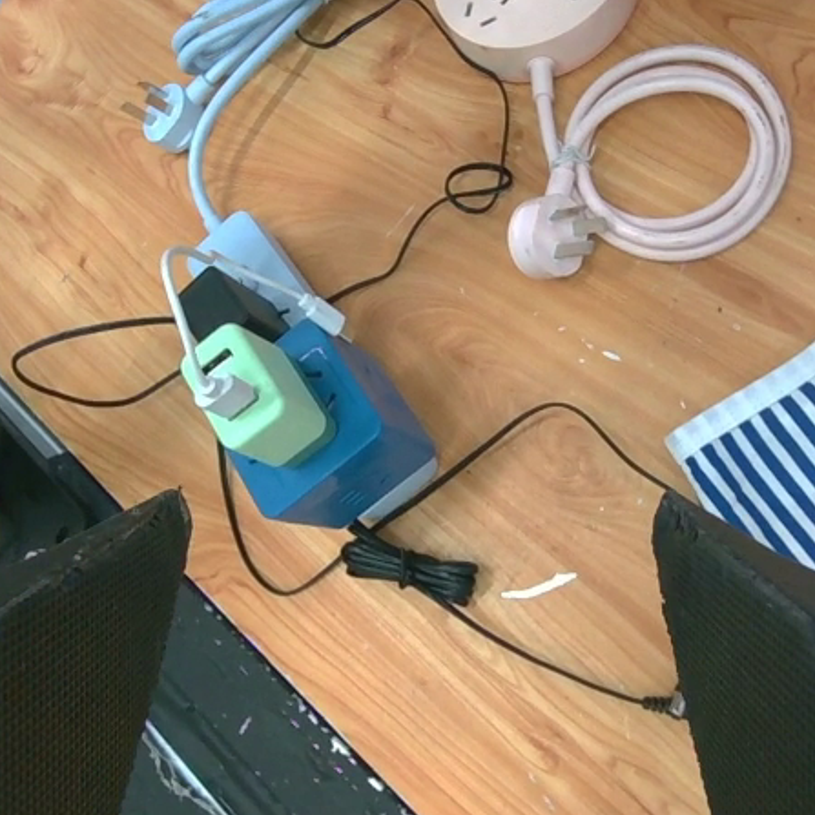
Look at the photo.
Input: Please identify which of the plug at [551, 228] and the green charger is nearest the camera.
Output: the green charger
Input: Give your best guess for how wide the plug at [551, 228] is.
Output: 3.5 centimeters
